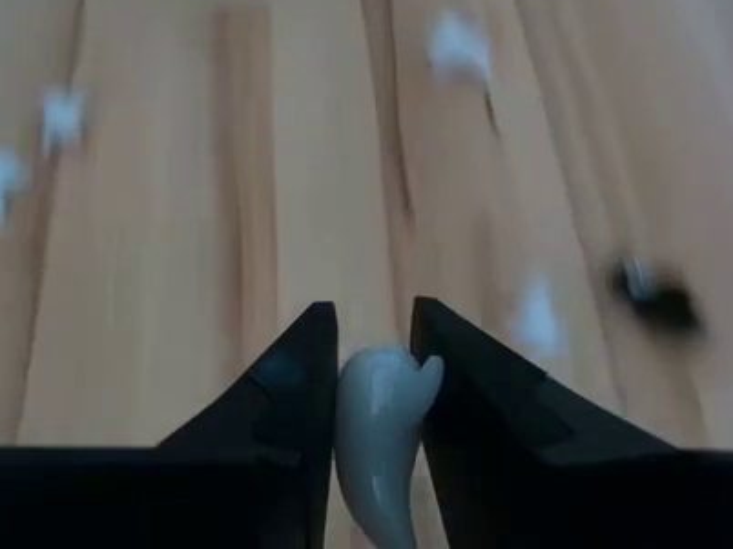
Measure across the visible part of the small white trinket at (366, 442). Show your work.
True size ≈ 1.3 cm
Endpoints: (335, 438), (418, 451)
Size in the image = sqrt((418 - 335)^2 + (451 - 438)^2) = 84 px
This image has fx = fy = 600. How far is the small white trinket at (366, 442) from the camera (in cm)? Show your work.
Depth = focal length * true size / size in the image = 600 * 1.3 / 84 = 9.3 cm
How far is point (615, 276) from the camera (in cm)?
21.4
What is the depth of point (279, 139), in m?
0.251
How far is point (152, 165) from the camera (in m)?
0.251
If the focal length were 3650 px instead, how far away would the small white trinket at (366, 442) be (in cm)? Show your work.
Depth = focal length * true size / size in the image = 3650 * 1.3 / 84 = 56.5 cm
